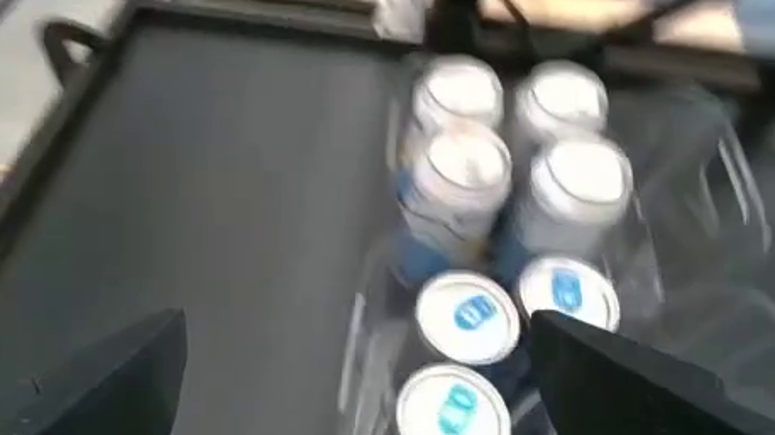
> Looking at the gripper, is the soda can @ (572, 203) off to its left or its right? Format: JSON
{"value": "right"}
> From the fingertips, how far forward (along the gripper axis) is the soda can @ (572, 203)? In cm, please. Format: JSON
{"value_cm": 23.0}
